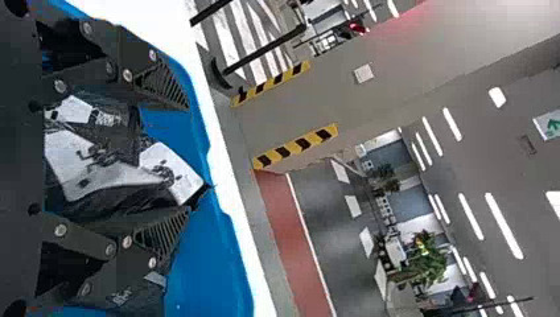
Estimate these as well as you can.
Please determine how far apart the pillar seen at (395, 73) and point (480, 275) are.
Roughly 10.55 metres
Is the black packets seen at (115, 128) at a shallower depth than point (344, 219)?
Yep
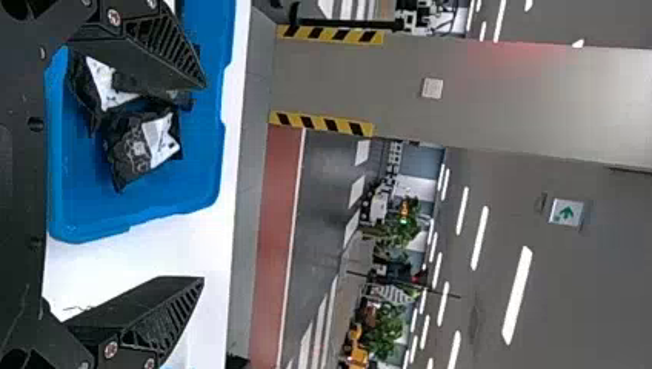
Please determine how far apart point (585, 323) and the labelled packet seen at (137, 151) are.
Roughly 3.57 metres
Is point (214, 169) at a shallower depth than the labelled packet seen at (137, 151)?
Nope
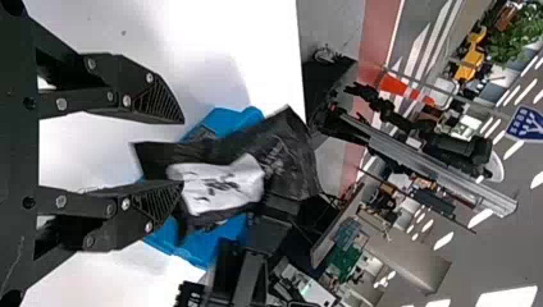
Please determine how far apart the white label seen at (220, 186) and point (387, 210) are.
Roughly 9.25 metres
Is point (214, 78) at a shallower depth than the white label seen at (220, 186)?
Nope
